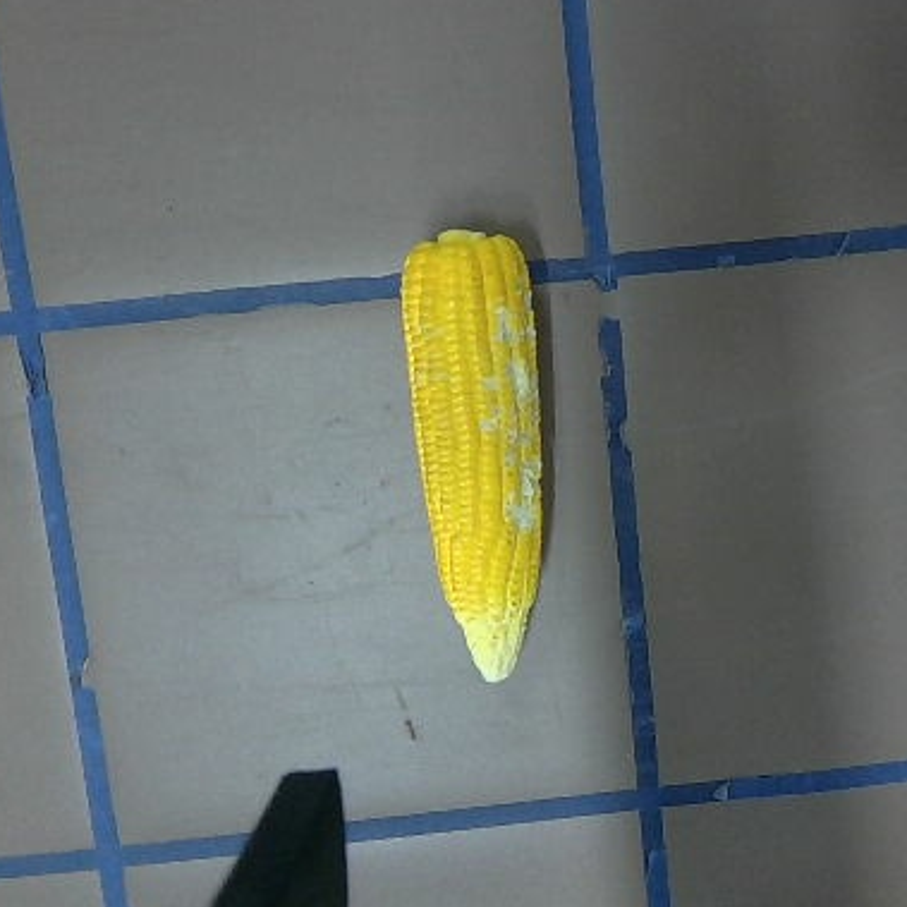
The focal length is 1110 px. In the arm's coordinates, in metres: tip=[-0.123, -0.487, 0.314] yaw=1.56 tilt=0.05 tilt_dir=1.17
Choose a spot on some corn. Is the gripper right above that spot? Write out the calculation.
Corn: pixel (467, 305)
Where the gripper would land: (583, 433)
Offset right in the image ~ -0.047 m
Offset up in the image ~ 0.058 m
Image right, in the arm's axes = (cos(yaw), sin(yaw)) = (cos(1.56), sin(1.56)) = (0.011, 1.000)
Image up, in the arm's axes = (-sin(yaw), cos(yaw)) = (-1.000, 0.011)
Move = offset right * image right + offset up * image up = -0.047 * (0.011, 1.000) + 0.058 * (-1.000, 0.011) = (-0.059, -0.046) m
Target = tip + move = (-0.123, -0.487) + (-0.059, -0.046) = (-0.182, -0.533) m
Length of the move = sqrt((-0.059)**2 + (-0.046)**2) = 0.075 m
Lined up (within 0.02 m)? 0.075 >= 0.02, so no
